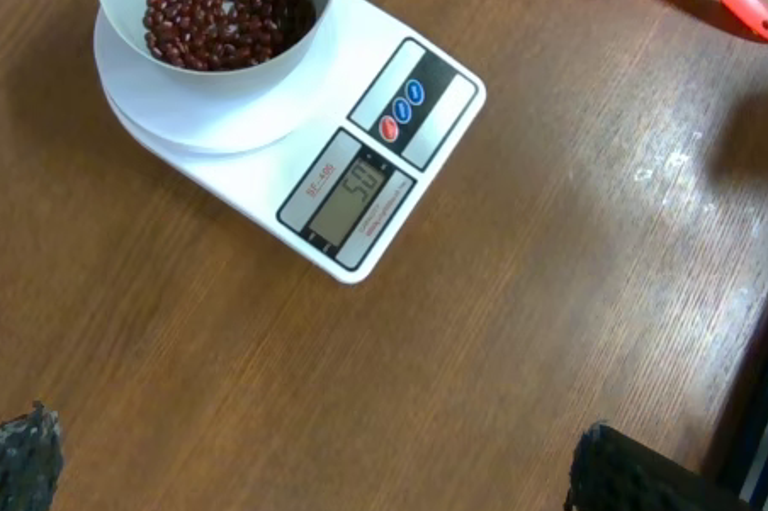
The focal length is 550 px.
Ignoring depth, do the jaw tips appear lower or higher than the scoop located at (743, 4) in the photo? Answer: The jaw tips are lower in the photo.
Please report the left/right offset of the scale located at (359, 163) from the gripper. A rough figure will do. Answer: It's 20 mm to the right.
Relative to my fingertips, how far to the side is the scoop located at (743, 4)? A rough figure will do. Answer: Probably 275 mm to the right.
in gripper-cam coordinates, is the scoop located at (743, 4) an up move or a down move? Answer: Looks like up.
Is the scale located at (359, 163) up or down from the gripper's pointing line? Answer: You'd move down.
